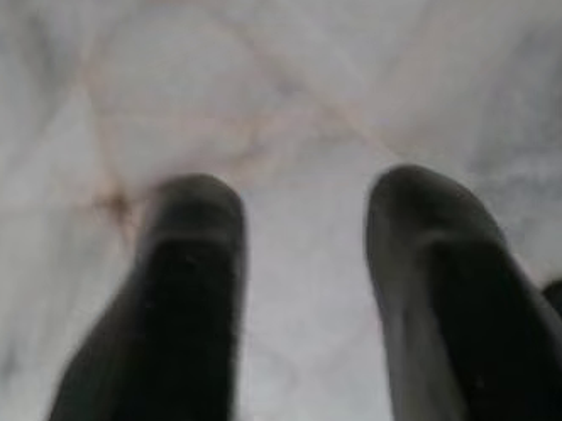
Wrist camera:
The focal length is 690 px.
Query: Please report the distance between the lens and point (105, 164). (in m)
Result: Around 0.711m
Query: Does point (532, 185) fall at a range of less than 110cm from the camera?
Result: Yep
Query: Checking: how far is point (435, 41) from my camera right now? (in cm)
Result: Around 64.7cm
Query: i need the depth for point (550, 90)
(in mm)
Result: Around 628mm
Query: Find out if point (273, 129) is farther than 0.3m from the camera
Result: Yep
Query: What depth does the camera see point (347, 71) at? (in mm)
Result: Around 663mm
